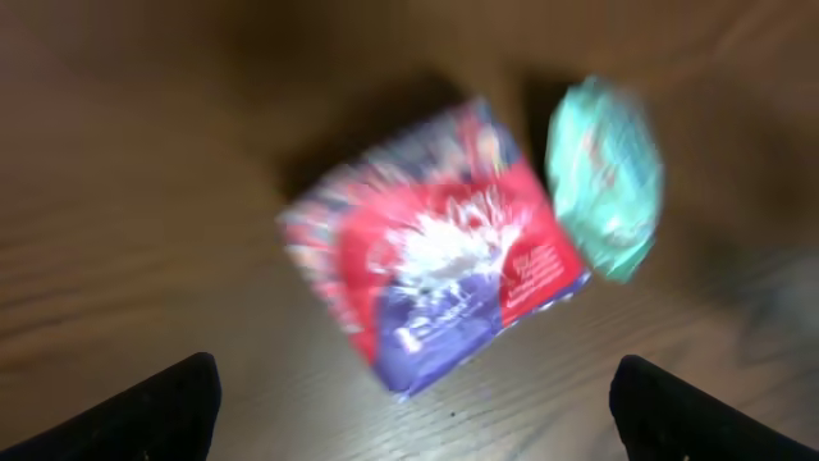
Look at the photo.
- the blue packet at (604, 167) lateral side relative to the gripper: right
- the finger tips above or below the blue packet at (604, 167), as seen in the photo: below
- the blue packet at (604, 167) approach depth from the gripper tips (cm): 18
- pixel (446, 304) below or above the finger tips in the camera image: above
